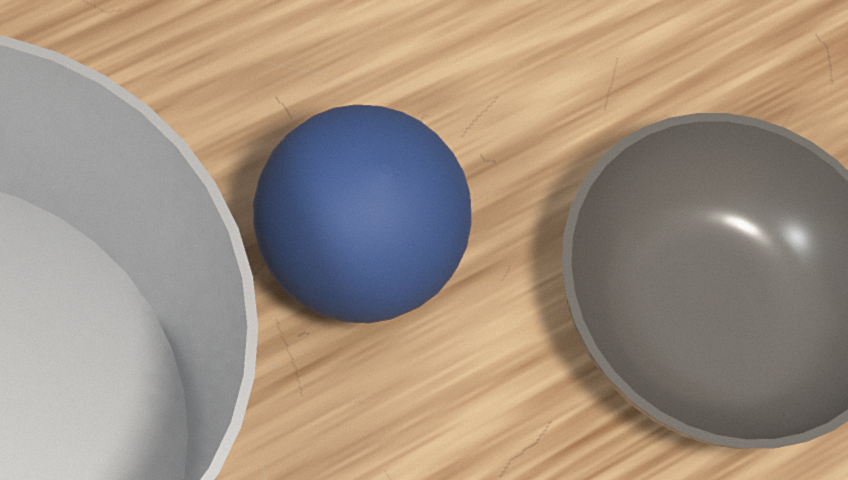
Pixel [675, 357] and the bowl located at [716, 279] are 0.032m apart.
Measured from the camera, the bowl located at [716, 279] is 0.932m away.
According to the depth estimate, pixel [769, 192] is 0.937m from the camera.
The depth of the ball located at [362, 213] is 0.846m.
